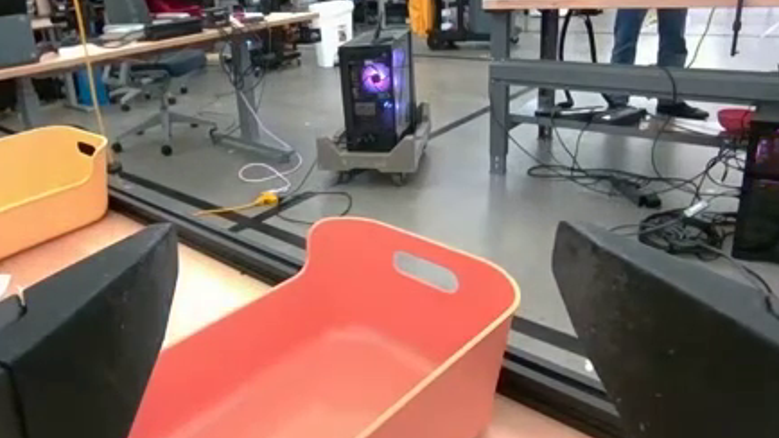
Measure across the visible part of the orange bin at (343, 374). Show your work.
Physical size: about 16.5 cm
Opposite edges: (180, 341), (505, 341)
Size in pixels = 505 - 180 = 325 px
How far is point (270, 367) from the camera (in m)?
0.351
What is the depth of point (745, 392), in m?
0.065
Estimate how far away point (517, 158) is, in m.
2.680
